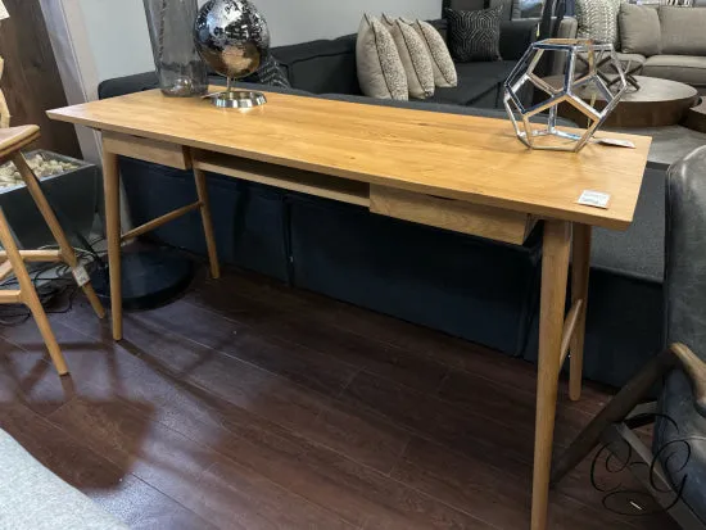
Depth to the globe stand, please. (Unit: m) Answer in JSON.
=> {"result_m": 2.29}
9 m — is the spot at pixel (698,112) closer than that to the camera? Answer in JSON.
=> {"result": true}
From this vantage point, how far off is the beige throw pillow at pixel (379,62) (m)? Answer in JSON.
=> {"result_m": 3.81}
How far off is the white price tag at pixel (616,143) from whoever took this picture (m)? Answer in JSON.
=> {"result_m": 1.80}
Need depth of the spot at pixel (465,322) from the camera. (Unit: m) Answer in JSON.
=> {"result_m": 2.44}
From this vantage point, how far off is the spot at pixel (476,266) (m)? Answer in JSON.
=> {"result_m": 2.31}
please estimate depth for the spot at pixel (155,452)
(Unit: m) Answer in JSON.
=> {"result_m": 2.13}
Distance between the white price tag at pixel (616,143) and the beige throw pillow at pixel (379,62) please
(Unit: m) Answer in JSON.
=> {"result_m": 2.22}
